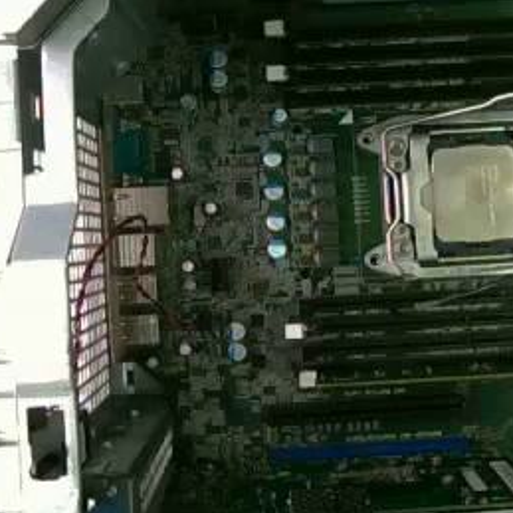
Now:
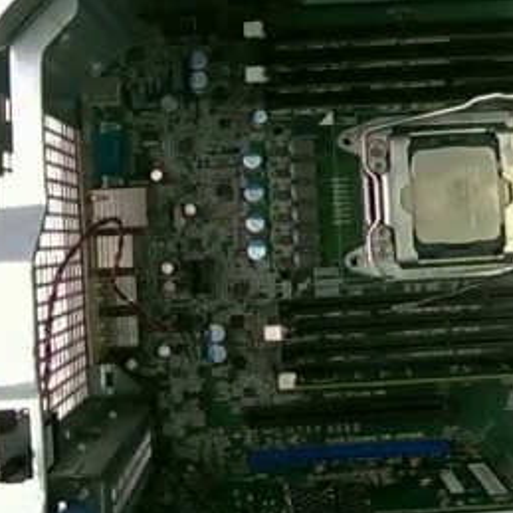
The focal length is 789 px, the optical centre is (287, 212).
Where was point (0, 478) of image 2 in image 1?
moved
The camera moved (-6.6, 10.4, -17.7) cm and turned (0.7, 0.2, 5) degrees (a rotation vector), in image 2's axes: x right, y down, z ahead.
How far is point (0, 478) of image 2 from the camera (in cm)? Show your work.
In image 1: it moved, so can't triangulate
Depth by eye ≈ 20.9 cm
